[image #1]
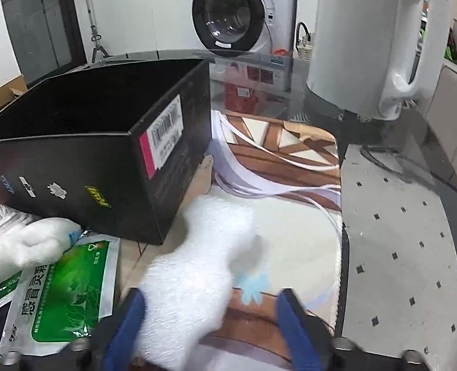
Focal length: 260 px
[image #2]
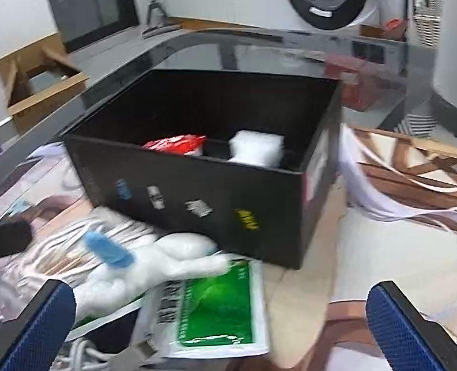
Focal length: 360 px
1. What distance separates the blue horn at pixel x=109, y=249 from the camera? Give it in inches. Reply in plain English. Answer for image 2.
The camera is 5.9 in from the blue horn at pixel x=109, y=249.
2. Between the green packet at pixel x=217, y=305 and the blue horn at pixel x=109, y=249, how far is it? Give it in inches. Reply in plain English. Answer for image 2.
Around 2.8 in, point to point.
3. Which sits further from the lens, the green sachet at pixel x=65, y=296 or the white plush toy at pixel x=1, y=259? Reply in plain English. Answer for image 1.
Probably the green sachet.
